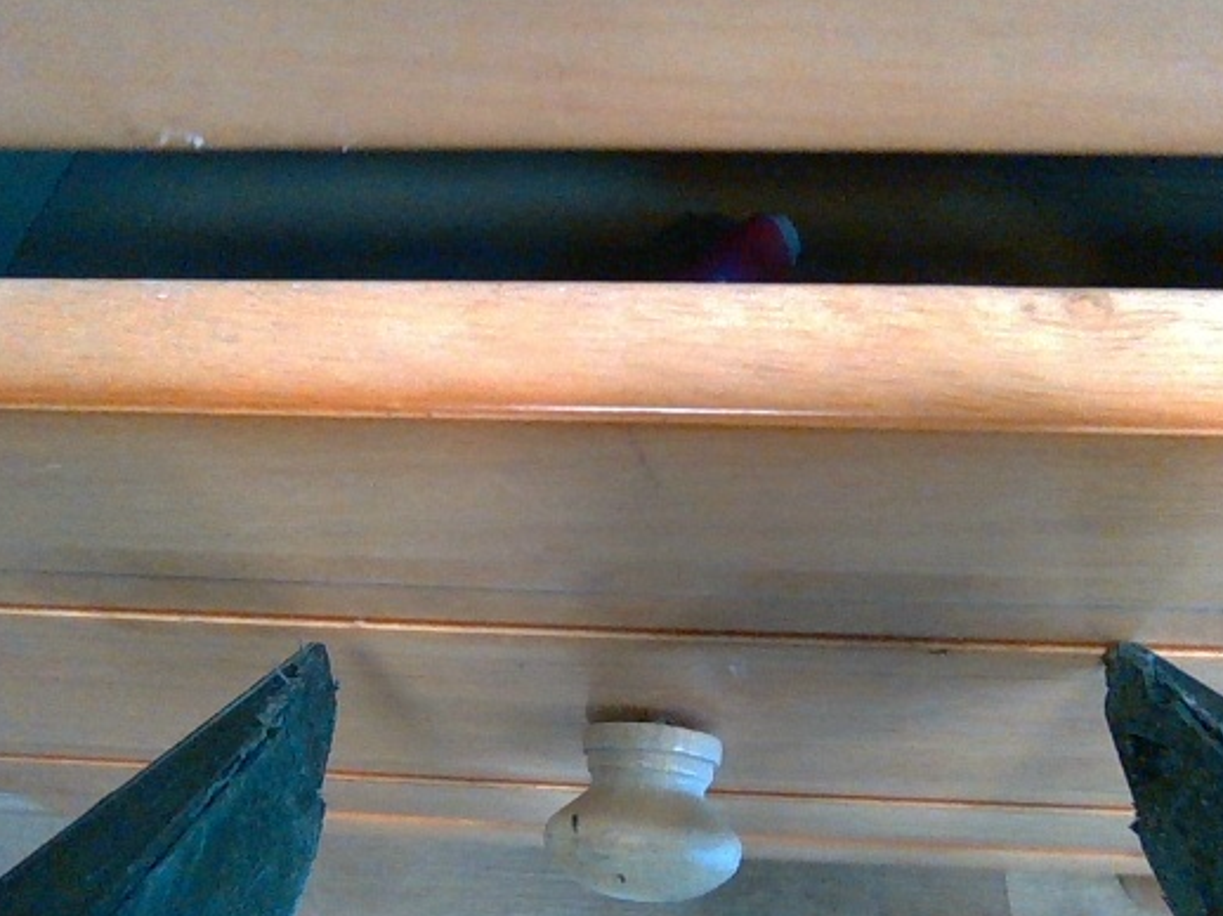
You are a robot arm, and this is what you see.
the round knob seen at (643, 813) width estimate:
21 millimeters
camera depth of the round knob seen at (643, 813):
115 millimeters
the drawer seen at (629, 352) to the round knob seen at (643, 813) dist:
70 millimeters
